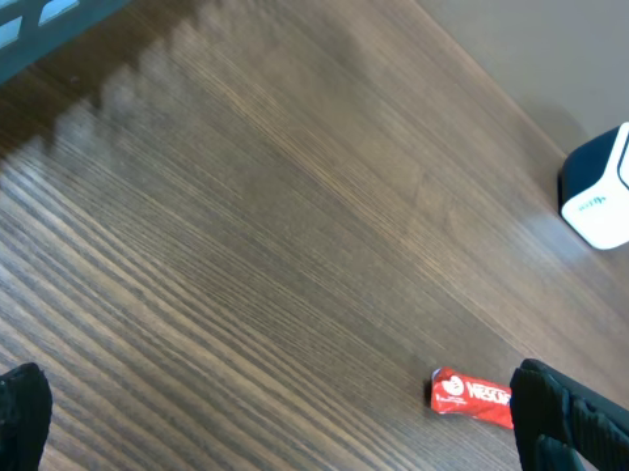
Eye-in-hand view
point 227,330 distance from viewpoint (inches) = 8.3
closer to viewer point 49,41 vs point 543,419 = point 543,419
depth to point 480,408 (inches) = 10.9
nearer to lens (point 464,368 / point 609,387) = point 464,368
point 599,322 range from camera (inches) = 17.9
